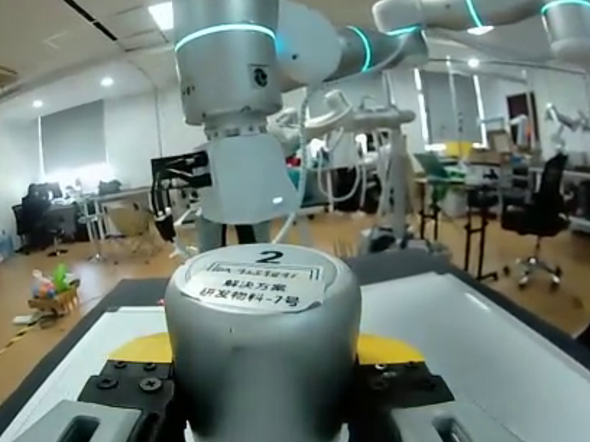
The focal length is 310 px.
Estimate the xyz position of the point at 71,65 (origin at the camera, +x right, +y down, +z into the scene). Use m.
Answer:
(-2.904, -2.021, 2.830)

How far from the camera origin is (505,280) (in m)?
1.867

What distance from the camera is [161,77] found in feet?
13.400

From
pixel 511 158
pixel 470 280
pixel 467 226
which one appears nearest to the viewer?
pixel 470 280

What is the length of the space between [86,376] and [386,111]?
1.915 metres

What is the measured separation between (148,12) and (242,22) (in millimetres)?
3095

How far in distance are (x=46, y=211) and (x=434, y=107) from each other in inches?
260.39

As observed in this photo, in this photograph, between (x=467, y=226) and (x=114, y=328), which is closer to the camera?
(x=114, y=328)

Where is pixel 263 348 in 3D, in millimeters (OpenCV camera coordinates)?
(-6, 28, 63)

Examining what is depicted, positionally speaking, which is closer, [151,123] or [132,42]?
[132,42]

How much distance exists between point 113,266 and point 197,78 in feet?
11.523

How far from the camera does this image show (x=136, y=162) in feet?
14.874

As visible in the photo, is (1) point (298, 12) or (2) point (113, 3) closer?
(1) point (298, 12)

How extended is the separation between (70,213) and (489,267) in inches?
218.76

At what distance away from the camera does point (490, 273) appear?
1954 mm

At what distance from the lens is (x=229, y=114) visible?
241 mm

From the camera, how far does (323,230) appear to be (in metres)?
3.801

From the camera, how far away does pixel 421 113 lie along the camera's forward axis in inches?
179.64

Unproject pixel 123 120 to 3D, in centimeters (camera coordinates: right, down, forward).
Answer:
(-284.8, -166.5, 434.0)

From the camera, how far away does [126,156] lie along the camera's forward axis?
4462 mm

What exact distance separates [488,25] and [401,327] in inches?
22.03

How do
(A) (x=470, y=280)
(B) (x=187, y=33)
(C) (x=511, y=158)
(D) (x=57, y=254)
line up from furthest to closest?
(D) (x=57, y=254) > (C) (x=511, y=158) > (A) (x=470, y=280) > (B) (x=187, y=33)

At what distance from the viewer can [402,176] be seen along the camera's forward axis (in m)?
2.122
